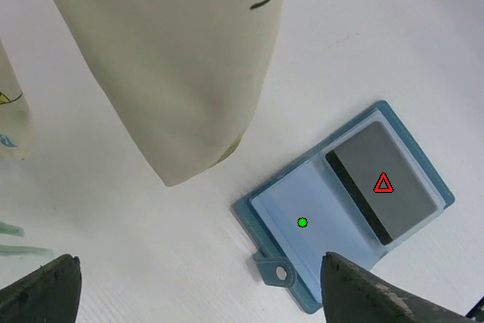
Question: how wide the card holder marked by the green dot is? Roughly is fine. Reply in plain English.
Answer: From the image, the width of the card holder marked by the green dot is estimated at 10 centimetres.

